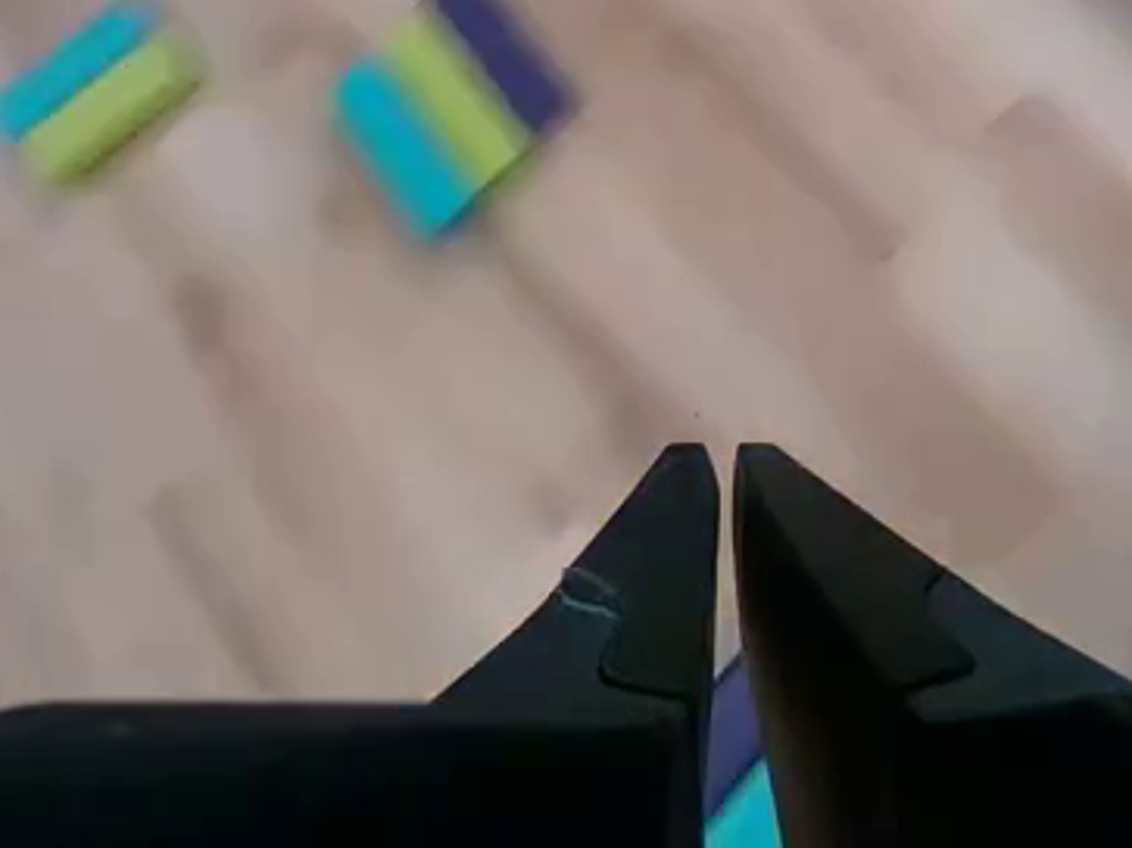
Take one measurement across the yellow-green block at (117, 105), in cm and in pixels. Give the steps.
True size ≈ 8.0 cm
Edge pixels: (32, 173), (184, 54)
Size in pixels = √((184 - 32)² + (173 - 54)²) = 193 px
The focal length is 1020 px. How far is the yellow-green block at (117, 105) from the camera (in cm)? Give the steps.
Depth = focal length × true size / size in pixels = 1020 × 8.0 / 193 = 42.3 cm
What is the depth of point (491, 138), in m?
0.371
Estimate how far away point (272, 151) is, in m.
0.406
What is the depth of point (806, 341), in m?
0.348
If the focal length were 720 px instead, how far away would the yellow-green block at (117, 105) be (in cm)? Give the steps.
Depth = focal length × true size / size in pixels = 720 × 8.0 / 193 = 29.8 cm
